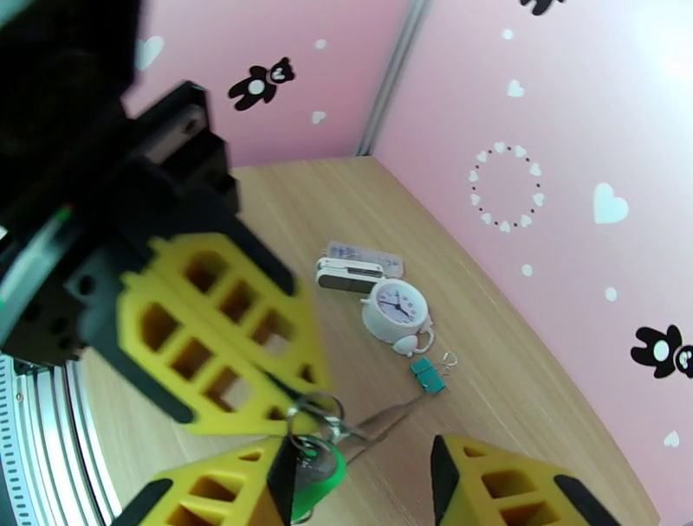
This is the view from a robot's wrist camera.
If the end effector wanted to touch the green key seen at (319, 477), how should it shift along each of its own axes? Left 1.4 centimeters / down 1.0 centimeters / back 0.3 centimeters.
